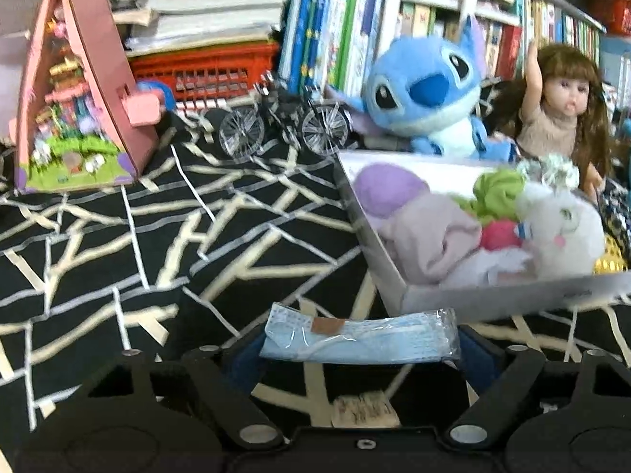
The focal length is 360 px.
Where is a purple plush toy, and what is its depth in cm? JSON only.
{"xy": [382, 188], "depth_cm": 32.9}
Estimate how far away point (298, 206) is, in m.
0.334
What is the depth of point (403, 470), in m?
0.049
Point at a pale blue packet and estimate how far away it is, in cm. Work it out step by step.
Pixel: (414, 338)
Opposite edges: (265, 332), (458, 338)
Apparent span = √((458 - 265)² + (338 - 332)²) = 193 px
Physical span ≈ 7.3 cm
Depth = focal length × physical span / apparent span = 360 × 7.3 / 193 = 13.6 cm
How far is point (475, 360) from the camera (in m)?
0.114
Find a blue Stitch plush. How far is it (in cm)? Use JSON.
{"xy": [422, 86], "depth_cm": 38.0}
